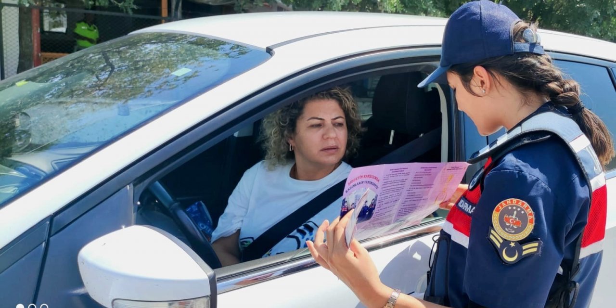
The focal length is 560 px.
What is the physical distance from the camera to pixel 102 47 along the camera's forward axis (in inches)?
87.4

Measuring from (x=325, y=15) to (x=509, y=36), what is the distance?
1.05 m

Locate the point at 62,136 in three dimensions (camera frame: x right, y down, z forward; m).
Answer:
(-0.66, -0.05, 1.51)

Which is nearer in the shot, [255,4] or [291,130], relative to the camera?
[291,130]

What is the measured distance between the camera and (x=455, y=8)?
727 centimetres

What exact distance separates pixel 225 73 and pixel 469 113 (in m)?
0.65

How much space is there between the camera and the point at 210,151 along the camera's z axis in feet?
8.82

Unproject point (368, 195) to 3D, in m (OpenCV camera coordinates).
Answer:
(0.14, 0.10, 1.34)

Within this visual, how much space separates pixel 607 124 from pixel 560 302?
4.22 feet

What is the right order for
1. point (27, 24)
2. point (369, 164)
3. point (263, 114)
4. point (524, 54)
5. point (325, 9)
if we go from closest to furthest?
point (524, 54) < point (263, 114) < point (369, 164) < point (325, 9) < point (27, 24)

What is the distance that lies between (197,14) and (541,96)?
901cm

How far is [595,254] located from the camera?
1.29 metres

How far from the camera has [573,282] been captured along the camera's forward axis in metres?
1.23

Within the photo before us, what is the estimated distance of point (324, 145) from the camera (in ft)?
7.39

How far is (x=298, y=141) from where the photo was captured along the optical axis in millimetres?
2328

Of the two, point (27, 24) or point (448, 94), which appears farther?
point (27, 24)

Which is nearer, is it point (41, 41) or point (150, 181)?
point (150, 181)

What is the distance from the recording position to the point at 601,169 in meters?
1.25

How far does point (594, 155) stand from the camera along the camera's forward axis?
1.24 m

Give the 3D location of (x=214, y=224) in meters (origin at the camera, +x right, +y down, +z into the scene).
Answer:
(-0.40, 0.30, 2.40)

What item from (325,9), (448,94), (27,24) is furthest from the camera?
(27,24)

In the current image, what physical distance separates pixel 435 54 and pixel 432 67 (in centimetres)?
10

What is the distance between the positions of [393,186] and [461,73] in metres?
0.33
